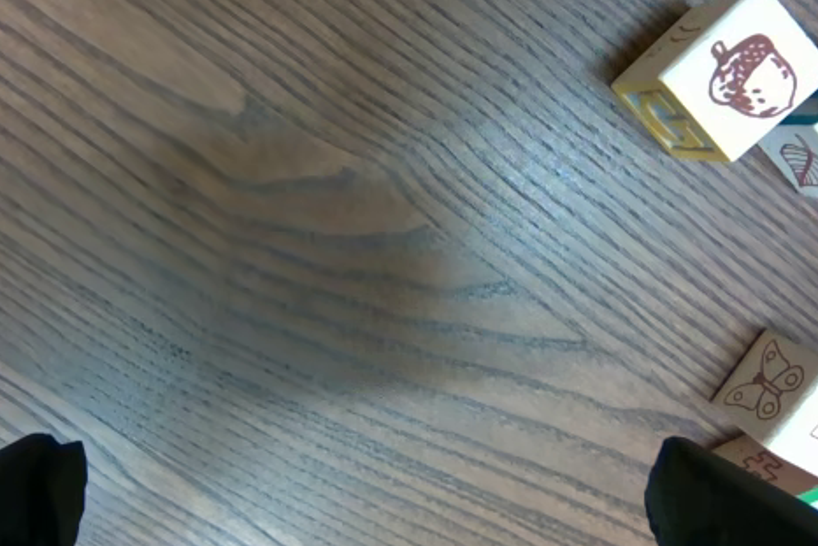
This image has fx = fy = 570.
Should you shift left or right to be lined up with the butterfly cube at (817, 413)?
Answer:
That's right.
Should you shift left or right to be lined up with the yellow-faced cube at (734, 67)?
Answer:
That's right.
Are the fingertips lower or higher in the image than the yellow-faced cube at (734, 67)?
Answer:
In the image, the fingertips appear lower than the yellow-faced cube at (734, 67).
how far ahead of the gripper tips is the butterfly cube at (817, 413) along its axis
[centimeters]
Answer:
5 cm along the approach axis.
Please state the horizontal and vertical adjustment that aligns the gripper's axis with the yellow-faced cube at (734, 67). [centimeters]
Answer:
It's 10 cm to the right and 6 cm up.
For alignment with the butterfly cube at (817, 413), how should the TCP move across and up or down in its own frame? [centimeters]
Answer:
To line the gripper up with the butterfly cube at (817, 413) in its own frame, it should move 13 cm to the right and 3 cm down.
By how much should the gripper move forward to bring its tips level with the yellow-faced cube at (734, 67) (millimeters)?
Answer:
It's 75 mm.
